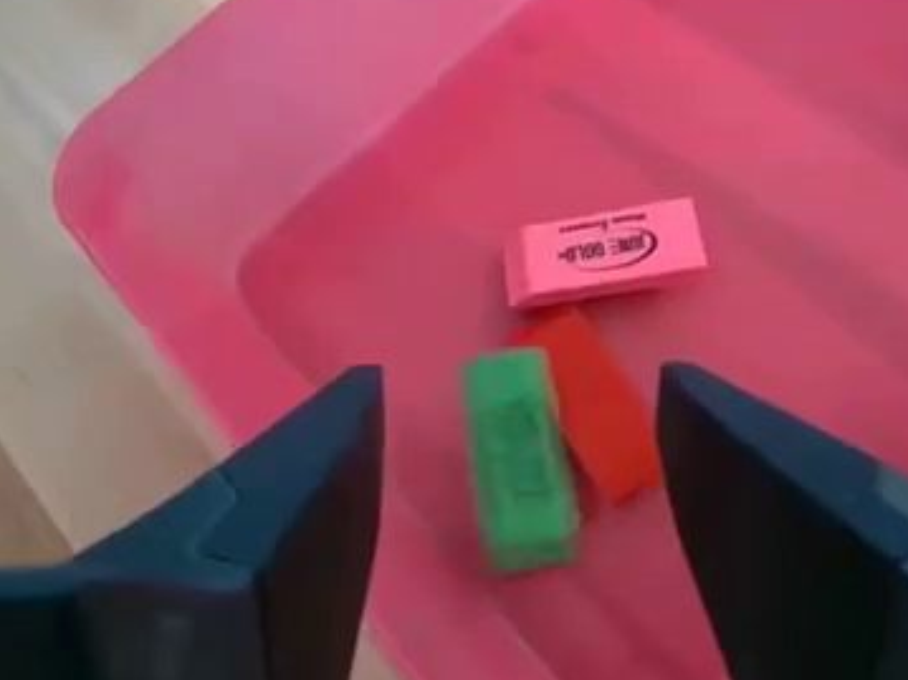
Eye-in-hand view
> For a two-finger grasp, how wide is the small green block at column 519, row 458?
About 2.2 cm.
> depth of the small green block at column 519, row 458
About 19.3 cm.
